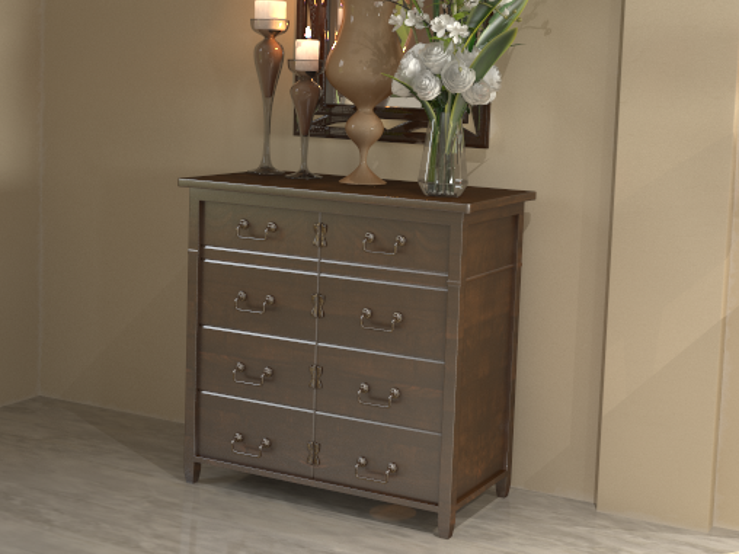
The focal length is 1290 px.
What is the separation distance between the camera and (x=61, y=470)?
11.6 ft

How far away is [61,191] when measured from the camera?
4.13 metres

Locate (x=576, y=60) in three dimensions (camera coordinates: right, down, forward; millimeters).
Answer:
(530, -554, 3257)

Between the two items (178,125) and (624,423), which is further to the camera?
(178,125)

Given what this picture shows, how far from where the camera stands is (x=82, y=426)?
394 centimetres

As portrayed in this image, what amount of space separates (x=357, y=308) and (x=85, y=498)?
856 mm

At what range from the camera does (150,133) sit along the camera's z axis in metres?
3.93

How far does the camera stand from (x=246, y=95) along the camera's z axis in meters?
3.75

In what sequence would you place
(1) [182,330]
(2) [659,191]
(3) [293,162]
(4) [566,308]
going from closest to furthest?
(2) [659,191]
(4) [566,308]
(3) [293,162]
(1) [182,330]

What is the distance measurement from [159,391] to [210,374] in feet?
2.29

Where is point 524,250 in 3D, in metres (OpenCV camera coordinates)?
(0.41, -0.07, 3.39)

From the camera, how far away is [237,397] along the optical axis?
3358 mm

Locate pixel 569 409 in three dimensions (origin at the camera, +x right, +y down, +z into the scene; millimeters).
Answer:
(525, 346, 3391)

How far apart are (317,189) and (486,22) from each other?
65cm

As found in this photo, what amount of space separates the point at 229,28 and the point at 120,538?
1516 mm

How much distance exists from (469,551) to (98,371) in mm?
1599

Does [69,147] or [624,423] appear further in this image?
[69,147]

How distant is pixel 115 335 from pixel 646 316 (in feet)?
5.71

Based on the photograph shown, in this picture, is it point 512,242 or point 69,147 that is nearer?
point 512,242

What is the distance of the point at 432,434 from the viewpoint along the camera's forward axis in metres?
3.09

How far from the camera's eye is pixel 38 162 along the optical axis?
4144 mm

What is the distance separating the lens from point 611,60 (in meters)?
3.21

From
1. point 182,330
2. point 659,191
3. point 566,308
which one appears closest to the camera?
point 659,191
